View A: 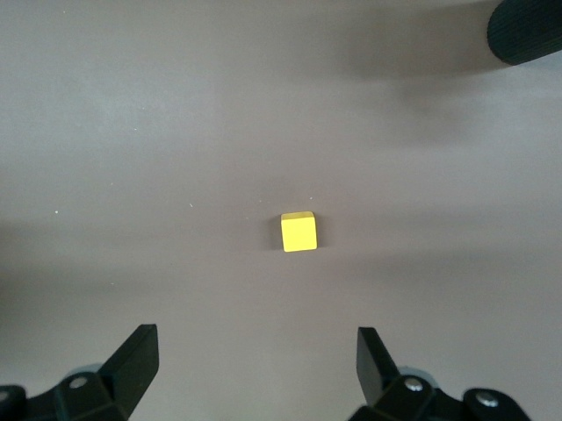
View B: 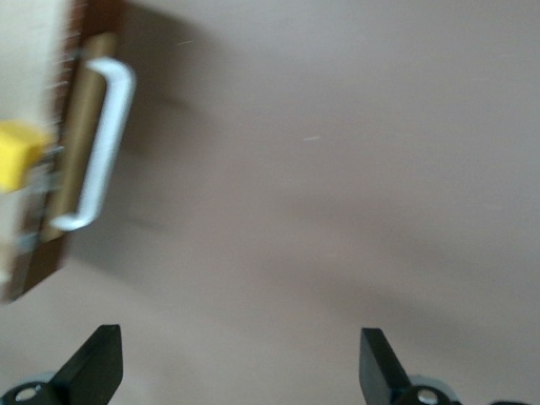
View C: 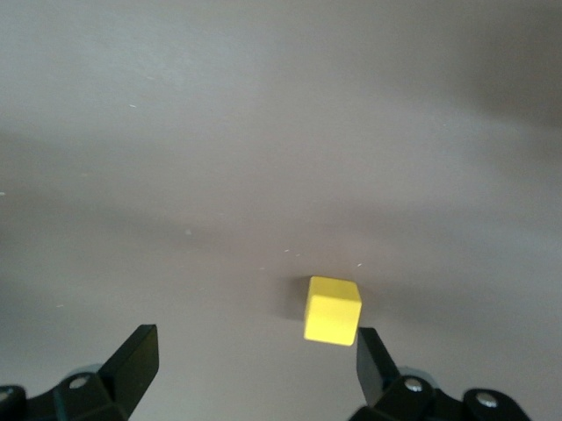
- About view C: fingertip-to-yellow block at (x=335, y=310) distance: 182 mm
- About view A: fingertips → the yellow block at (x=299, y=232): 342 mm
